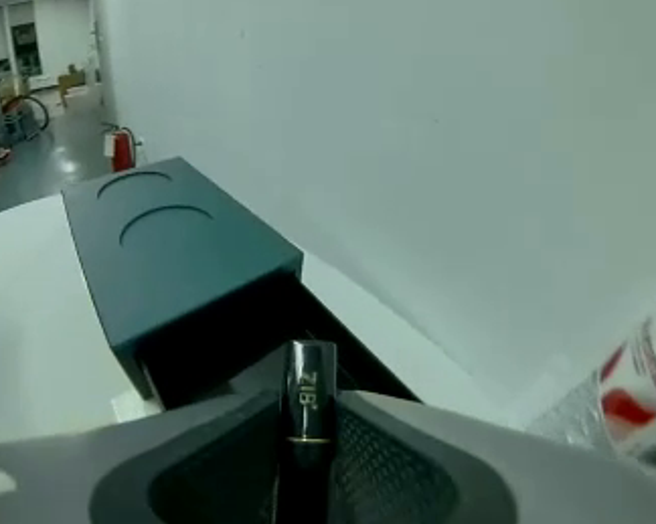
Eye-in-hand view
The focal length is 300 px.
Find the depth of the teal lid at (175, 247). Report lengths in inches. Format: JSON
=> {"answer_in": 8.8}
how far is it the spot at (456, 179) to the black makeup tube at (308, 377)
Report lengths in inches. Format: JSON
=> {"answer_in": 6.6}
I'd like to know which is nearer the camera: the spot at (557, 417) or the black makeup tube at (308, 377). Format: JSON
=> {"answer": "black makeup tube at (308, 377)"}
Which one's further back, the open dark box at (258, 340) or the spot at (341, 203)? Format: JSON
=> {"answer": "spot at (341, 203)"}
16 inches: is the spot at (294, 124) farther than that from the camera? Format: JSON
=> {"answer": false}
Distance between the open dark box at (258, 340) and the teal lid at (175, 247) please
Report lengths in inches. Format: JSON
=> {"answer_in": 4.0}
